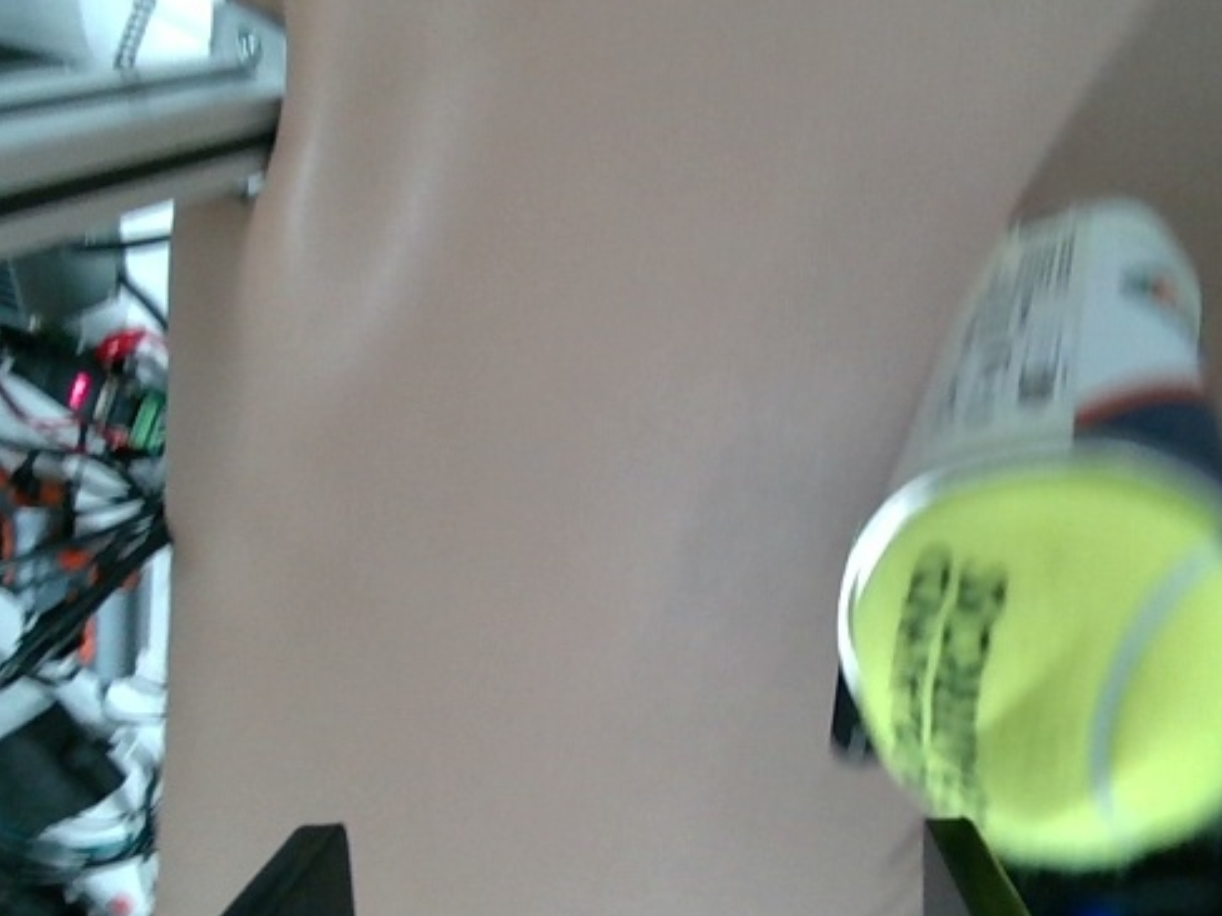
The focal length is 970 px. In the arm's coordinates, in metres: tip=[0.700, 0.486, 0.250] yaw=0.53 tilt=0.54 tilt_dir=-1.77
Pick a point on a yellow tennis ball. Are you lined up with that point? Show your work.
Yellow tennis ball: pixel (1067, 643)
Going straight down, the gripper lands at: (908, 345)
Gap right in the image ≈ 0.061 m
Gap up in the image ≈ 0.035 m (as if seen from straight overhead; perspective puts the point's pixel below the landing spot)
Image right, in the arm's axes = (cos(yaw), sin(yaw)) = (cos(0.53), sin(0.53)) = (0.863, 0.506)
Image up, in the arm's axes = (-sin(yaw), cos(yaw)) = (-0.506, 0.863)
Move = gap right × image right + gap up × image up = 0.061 × (0.863, 0.506) + 0.035 × (-0.506, 0.863) = (0.035, 0.061) m
Goal = tip + move = (0.700, 0.486) + (0.035, 0.061) = (0.735, 0.547) m
Length of the move = √(0.035² + 0.061²) = 0.070 m
Lined up (within 0.02 m)? 0.070 ≥ 0.02, so no
